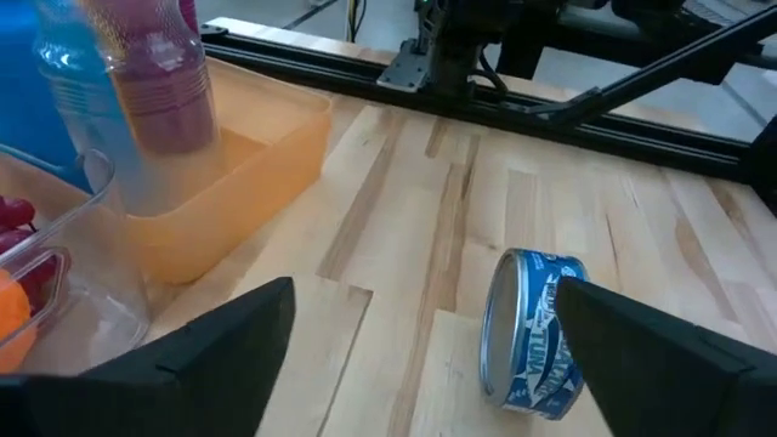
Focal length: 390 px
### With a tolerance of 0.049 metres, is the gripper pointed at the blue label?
No

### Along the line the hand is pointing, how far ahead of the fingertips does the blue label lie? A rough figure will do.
0.04 metres ahead.

